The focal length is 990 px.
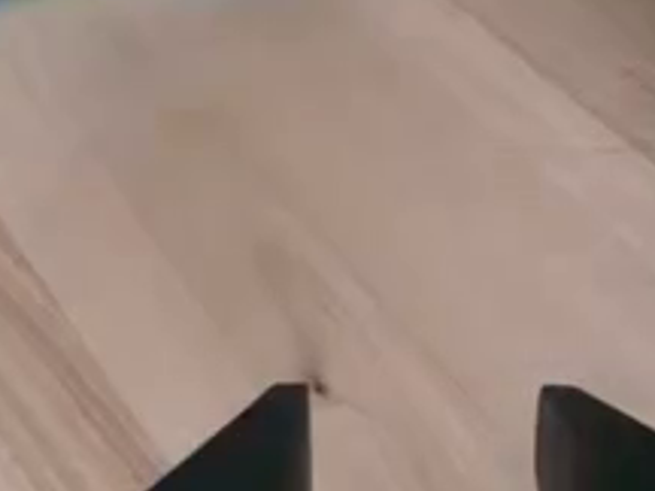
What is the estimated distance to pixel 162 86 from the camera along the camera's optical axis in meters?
0.204

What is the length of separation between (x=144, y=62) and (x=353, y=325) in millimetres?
78

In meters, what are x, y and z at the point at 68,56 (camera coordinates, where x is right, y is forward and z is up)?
(-0.057, 0.217, 0.041)

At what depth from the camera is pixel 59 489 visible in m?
0.182

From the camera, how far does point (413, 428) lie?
15.9 centimetres

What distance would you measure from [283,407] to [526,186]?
82 millimetres

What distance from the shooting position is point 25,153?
0.213 metres

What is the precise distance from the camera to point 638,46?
0.543 feet

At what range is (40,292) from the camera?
0.199m

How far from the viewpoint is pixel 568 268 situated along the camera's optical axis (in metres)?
0.158

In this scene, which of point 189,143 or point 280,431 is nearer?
point 280,431

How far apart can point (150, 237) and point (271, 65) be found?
0.041m

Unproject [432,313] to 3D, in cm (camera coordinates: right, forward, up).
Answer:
(1.8, 16.4, -1.1)

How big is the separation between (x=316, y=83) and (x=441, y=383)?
64 millimetres

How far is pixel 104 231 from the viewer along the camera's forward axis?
197 mm

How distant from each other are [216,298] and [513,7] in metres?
0.075

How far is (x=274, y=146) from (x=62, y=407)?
2.52 inches

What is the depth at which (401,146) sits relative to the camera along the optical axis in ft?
0.580

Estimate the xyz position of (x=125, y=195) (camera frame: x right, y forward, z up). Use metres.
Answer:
(-0.040, 0.198, 0.010)
